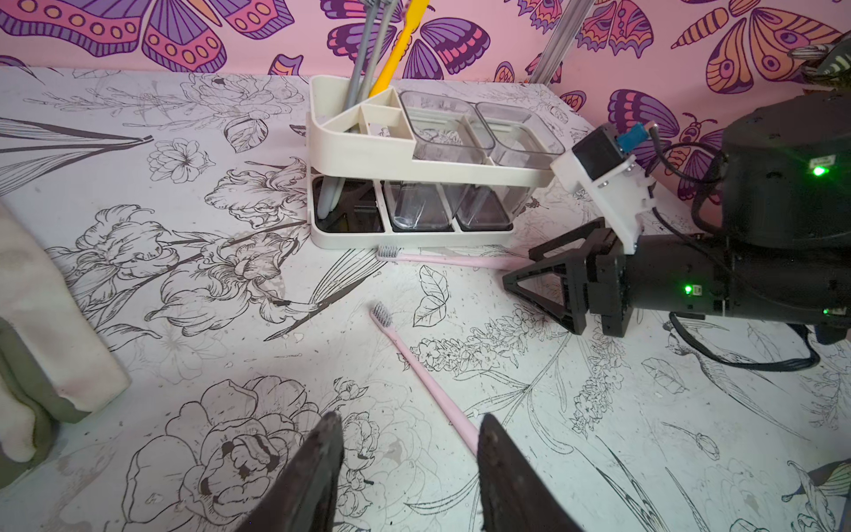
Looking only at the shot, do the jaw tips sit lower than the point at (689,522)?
No.

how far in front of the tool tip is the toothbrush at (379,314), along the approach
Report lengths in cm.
Something like 13.5 centimeters.

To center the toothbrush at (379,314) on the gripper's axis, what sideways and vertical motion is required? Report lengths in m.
Go 0.026 meters to the left and 0.057 meters down.

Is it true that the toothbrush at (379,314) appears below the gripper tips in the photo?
No.

